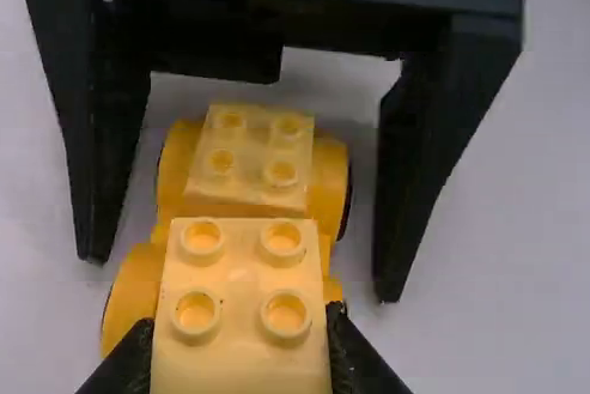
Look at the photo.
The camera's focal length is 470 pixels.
Query: Tell the distance of the fingers tips to the yellow block located at x=239, y=367.
Result: 1.5 cm
